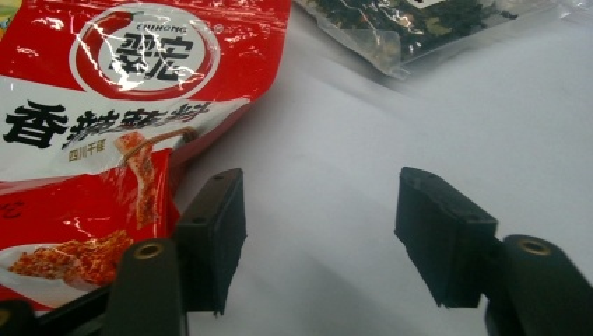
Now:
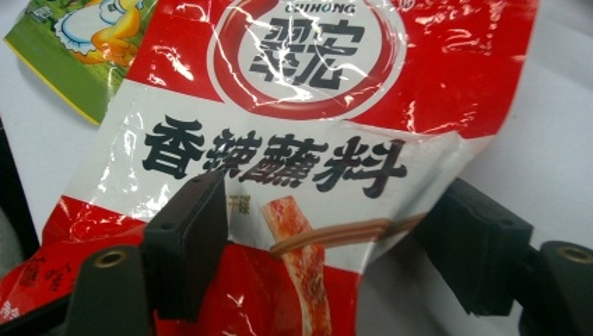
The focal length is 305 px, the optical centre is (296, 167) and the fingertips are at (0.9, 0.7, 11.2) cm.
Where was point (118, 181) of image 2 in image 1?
out of view
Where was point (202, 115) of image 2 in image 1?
[65, 101]
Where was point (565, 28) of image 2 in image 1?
[321, 57]
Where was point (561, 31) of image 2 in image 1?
[319, 58]
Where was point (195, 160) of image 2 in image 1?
[59, 134]
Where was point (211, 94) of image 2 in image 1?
[74, 85]
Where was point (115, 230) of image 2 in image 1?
out of view
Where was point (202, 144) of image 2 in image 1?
[65, 122]
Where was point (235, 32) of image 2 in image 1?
[95, 41]
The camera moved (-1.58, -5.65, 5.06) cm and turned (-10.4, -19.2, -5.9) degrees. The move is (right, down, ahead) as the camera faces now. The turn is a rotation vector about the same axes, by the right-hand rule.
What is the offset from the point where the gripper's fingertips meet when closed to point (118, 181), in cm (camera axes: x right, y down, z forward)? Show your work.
In image 1: out of view, so can't triangulate
Depth by eye ≈ 11.3 cm
Right of the camera = (x − centre x) × depth / focal length = (118 − 296) × 11.3 / 305 = -6.6 cm
Down from the camera = (y − centre y) × depth / focal length = (181 − 167) × 11.3 / 305 = 0.5 cm
From the fingertips = (right, down, depth) − fingertips = (-6.6, 0.5, 11.3) − (0.9, 0.7, 11.2) = (-7.5, -0.2, 0.1) cm
Would closing now pinch that exact spot? no
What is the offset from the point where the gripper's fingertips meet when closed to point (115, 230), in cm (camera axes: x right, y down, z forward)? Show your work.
In image 1: out of view, so can't triangulate
Depth by eye ≈ 10.4 cm
Right of the camera = (x − centre x) × depth / focal length = (115 − 296) × 10.4 / 305 = -6.2 cm
Down from the camera = (y − centre y) × depth / focal length = (230 − 167) × 10.4 / 305 = 2.1 cm
From the fingertips = (right, down, depth) − fingertips = (-6.2, 2.1, 10.4) − (0.9, 0.7, 11.2) = (-7.1, 1.4, -0.8) cm
Would closing now pinch that exact spot? no
